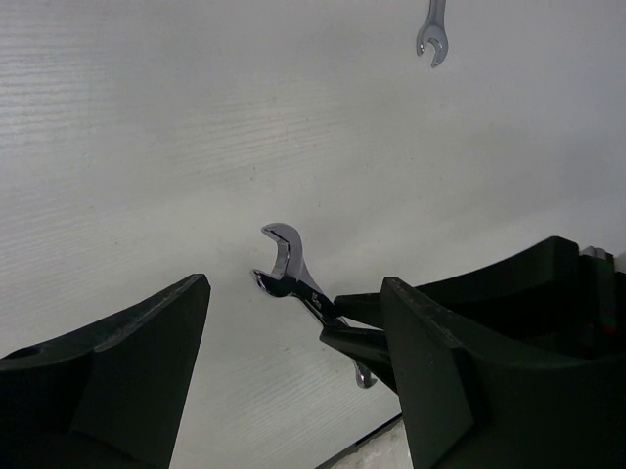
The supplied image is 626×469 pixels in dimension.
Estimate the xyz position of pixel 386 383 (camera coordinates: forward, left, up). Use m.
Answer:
(0.205, -0.042, -0.077)

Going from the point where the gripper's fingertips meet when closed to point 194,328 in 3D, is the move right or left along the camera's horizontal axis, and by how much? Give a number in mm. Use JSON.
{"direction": "left", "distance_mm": 34}

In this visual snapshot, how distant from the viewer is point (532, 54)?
41.5 centimetres

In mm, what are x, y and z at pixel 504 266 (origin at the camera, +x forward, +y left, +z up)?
(162, -83, -11)

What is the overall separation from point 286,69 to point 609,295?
23.9 centimetres

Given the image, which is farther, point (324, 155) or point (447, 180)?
point (447, 180)

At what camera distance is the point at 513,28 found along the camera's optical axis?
15.54 inches

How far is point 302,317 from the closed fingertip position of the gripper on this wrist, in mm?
168

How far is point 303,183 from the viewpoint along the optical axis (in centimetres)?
29.7

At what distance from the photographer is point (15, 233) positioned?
21.2 cm

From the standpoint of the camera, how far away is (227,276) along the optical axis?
27.6 centimetres

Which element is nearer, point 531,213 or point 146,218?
point 146,218

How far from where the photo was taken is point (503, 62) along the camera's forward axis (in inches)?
15.48

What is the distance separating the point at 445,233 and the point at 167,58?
0.943 feet

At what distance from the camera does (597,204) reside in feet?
1.71

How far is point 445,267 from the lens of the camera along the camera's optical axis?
1.270 feet

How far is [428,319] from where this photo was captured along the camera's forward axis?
97 mm

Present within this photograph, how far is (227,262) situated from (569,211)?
45.4cm

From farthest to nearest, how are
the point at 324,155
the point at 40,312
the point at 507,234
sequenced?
the point at 507,234
the point at 324,155
the point at 40,312

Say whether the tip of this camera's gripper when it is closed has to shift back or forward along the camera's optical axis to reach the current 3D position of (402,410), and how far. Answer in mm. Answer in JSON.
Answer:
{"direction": "back", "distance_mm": 28}

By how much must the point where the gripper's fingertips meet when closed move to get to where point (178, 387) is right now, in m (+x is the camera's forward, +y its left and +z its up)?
(-0.032, 0.035, -0.028)

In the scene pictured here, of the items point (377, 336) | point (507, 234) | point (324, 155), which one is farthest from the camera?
point (507, 234)

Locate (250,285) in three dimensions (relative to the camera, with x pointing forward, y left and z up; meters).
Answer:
(0.286, 0.043, -0.034)

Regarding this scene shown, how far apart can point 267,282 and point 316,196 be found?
15.2cm

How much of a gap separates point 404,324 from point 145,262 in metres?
0.19

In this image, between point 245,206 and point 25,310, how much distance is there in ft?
0.48
